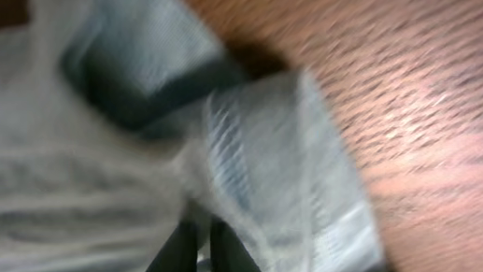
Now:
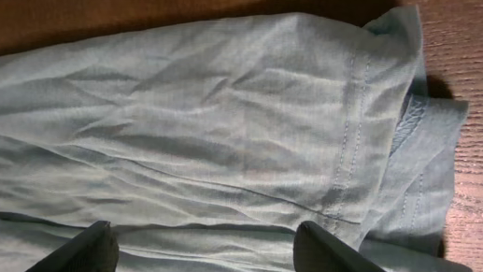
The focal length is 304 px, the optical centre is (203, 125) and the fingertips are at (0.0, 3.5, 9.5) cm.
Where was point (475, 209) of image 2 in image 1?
[406, 208]
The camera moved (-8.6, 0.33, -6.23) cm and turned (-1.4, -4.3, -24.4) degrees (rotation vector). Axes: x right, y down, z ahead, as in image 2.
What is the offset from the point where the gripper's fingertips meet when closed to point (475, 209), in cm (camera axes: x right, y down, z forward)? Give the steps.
In image 1: (406, 208)
Lens distortion: small
Corrected for the turn = (406, 208) rotated by (1.4, 4.3, 24.4) degrees = (384, 288)
Parallax in x = 384 - 475 = -91 px
Pixels from centre = 384 - 203 = 181 px
Depth = (focal length * move right - pixels from centre * move ahead) / parallax = (304 * (-8.6) - 181 * (-6.23)) / (-91) = (-2614.4 - (-1127.63)) / (-91) = -1486.77 / (-91) = 16.3 cm
Right of the camera ~ 14.8 cm
Down from the camera ~ 4.6 cm
From the fingertips = (right, down, depth) - fingertips = (14.8, 4.6, 16.3) - (0.0, 3.5, 9.5) = (14.8, 1.1, 6.8) cm
Would closing now pinch that exact spot? no
